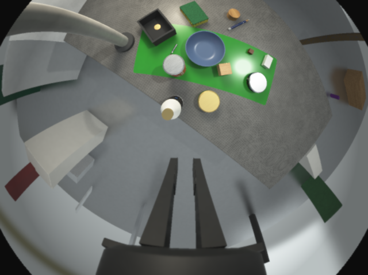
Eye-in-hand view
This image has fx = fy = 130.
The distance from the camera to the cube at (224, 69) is 15.5 inches.
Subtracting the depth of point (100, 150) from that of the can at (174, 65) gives -53.1 inches.
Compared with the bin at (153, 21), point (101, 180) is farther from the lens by 64.3 inches.
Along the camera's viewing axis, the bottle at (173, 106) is 13.6 inches out.
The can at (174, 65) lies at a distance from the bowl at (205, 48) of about 7.1 inches.
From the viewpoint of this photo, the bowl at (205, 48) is 15.6 inches away.
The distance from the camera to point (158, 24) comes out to 14.0 inches.
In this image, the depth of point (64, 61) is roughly 31.2 inches.
